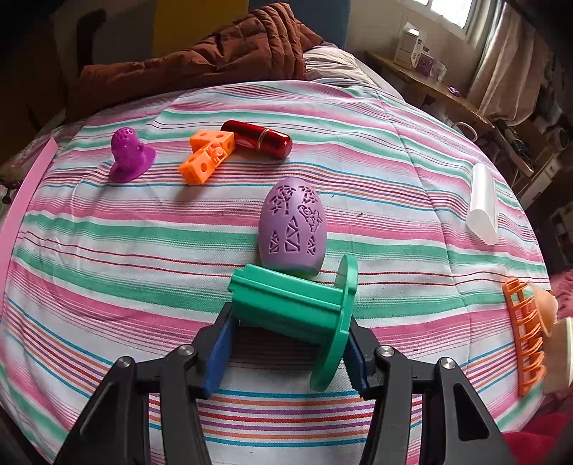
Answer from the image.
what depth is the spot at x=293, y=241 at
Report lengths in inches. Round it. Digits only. 5
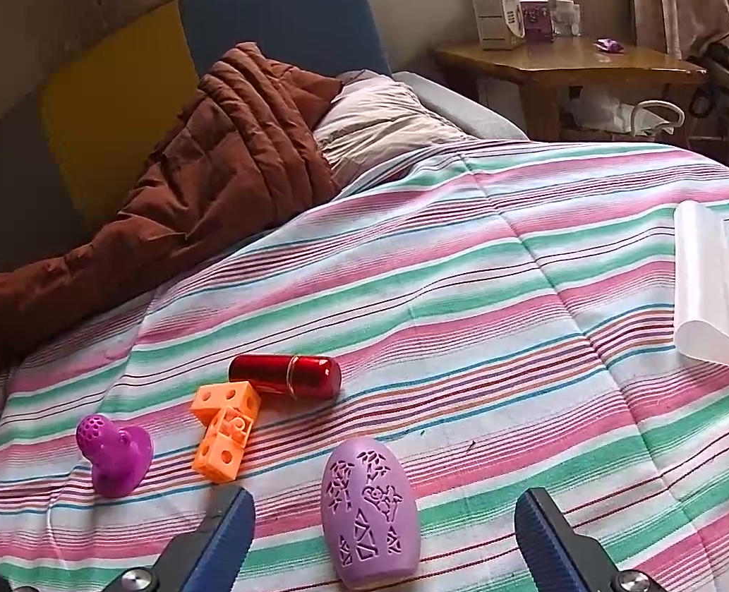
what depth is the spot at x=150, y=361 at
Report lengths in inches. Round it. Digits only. 13
